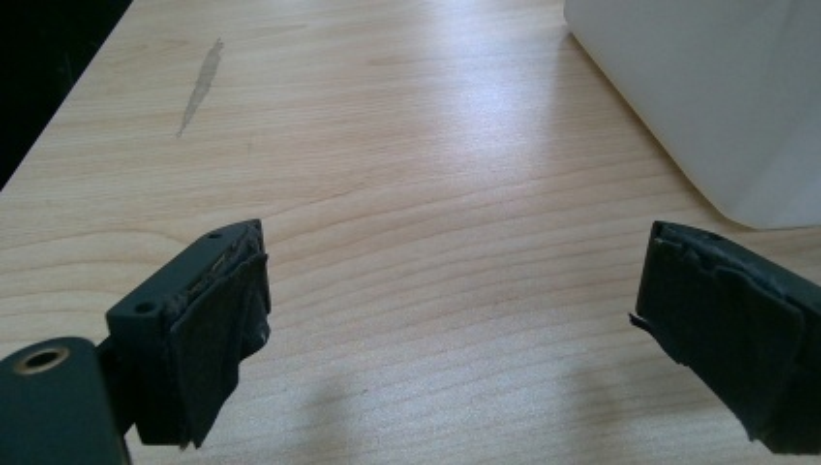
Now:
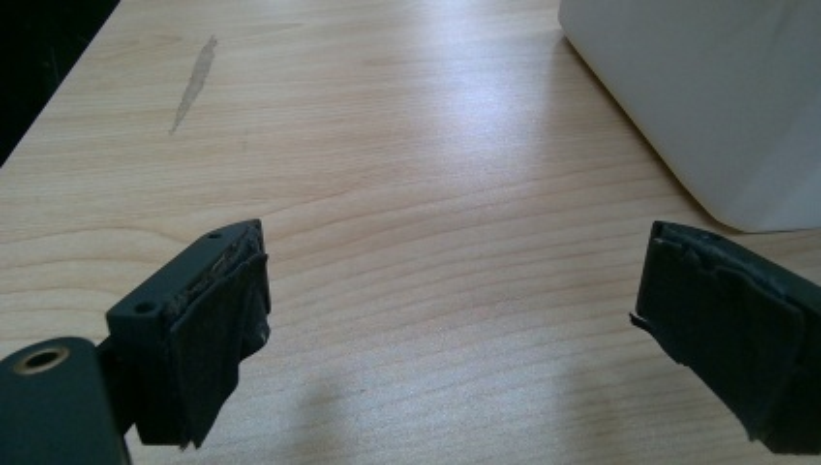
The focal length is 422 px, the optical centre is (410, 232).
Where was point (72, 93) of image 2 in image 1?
[82, 98]
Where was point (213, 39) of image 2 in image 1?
[220, 42]
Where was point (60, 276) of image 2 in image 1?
[71, 278]
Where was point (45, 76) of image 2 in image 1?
[60, 82]
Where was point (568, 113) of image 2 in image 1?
[573, 110]
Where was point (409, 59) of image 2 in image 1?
[413, 58]
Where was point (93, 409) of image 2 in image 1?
on the gripper
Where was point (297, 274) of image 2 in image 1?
[301, 274]
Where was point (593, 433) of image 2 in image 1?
[597, 433]
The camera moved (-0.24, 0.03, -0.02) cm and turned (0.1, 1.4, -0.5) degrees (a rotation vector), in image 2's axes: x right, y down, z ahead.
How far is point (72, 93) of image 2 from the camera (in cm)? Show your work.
Match in image 1: (82, 98)
Lens distortion: small
Without the rotation = (82, 98) rotated by (-0.1, -1.4, 0.5) degrees = (67, 93)
Shift in x = 67 - 72 = -5 px, too small to triangulate
Estimated depth ≈ 21.5 cm
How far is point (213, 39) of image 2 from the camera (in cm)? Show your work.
Match in image 1: (220, 42)
Lens distortion: small
Without the rotation = (220, 42) rotated by (-0.1, -1.4, 0.5) degrees = (209, 39)
Shift in x = 209 - 213 = -4 px, too small to triangulate
Estimated depth ≈ 24.6 cm
